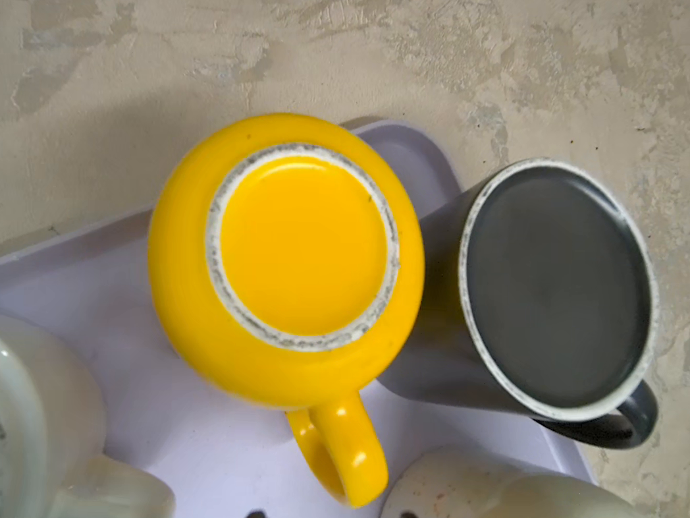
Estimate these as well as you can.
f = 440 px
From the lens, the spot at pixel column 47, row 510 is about 10.7 centimeters away.
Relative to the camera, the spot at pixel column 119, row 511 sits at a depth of 11.9 centimeters.
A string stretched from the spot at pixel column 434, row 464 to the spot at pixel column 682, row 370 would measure 20.0 centimeters.
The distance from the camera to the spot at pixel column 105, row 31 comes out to 21.2 centimeters.
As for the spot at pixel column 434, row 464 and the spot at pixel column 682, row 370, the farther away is the spot at pixel column 682, row 370.
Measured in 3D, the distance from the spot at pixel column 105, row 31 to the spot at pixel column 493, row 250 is 20.0 centimeters.
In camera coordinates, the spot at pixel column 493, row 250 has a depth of 13.7 centimeters.
